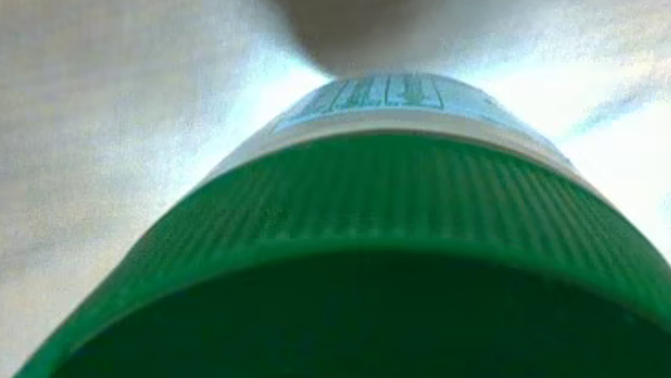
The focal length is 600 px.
Depth check: is the spot at 635,8 in front of the spot at 70,219 from the camera's point of view? Format: JSON
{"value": true}

the depth at the spot at 607,15? Use centimetres. A rough figure will do. Format: JSON
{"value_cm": 16}

Camera-to-spot at 429,15 range? Use centimetres. A rough figure will do. Format: JSON
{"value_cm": 16}

Looking at this photo, what's the depth of the spot at 670,15? Use centimetres. A rough figure will do. Format: JSON
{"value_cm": 16}

Guess how far the spot at 578,74 is from the lens. Use centimetres. A rough figure will do. Format: JSON
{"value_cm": 17}

What's the length of the vector from the spot at 670,15 to the spot at 70,219? Use centimetres. A rough figure will do. Format: JSON
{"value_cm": 19}

At what distance from the camera does the spot at 536,65 appear? Use centimetres. A rough figure will do. Format: JSON
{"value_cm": 17}

